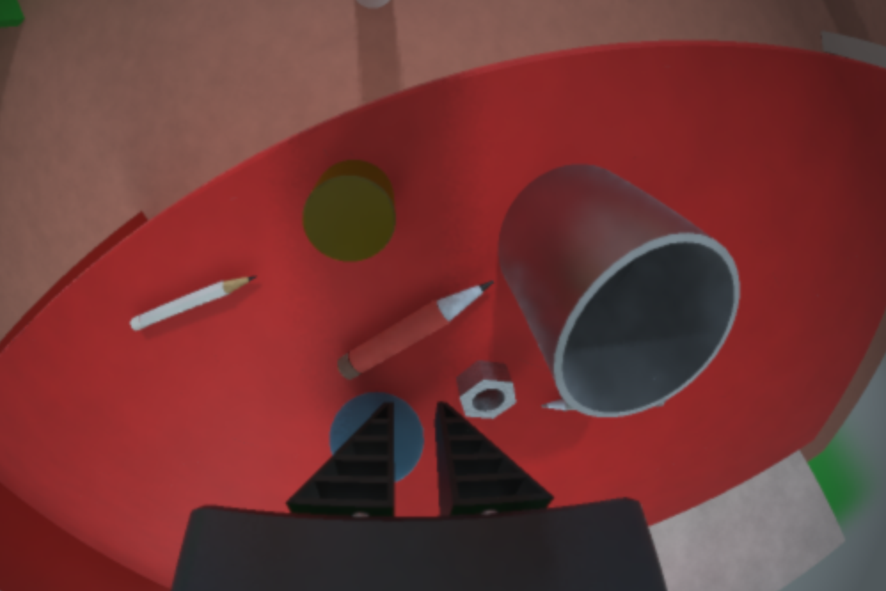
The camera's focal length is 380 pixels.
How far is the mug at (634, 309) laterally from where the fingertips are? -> Right: 11.6 centimeters
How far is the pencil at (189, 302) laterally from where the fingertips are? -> Left: 11.6 centimeters
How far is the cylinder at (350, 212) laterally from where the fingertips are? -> Left: 2.4 centimeters
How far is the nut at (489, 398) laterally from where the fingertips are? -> Right: 5.3 centimeters
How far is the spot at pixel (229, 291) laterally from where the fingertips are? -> Left: 9.1 centimeters
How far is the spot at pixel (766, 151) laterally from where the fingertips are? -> Right: 21.1 centimeters
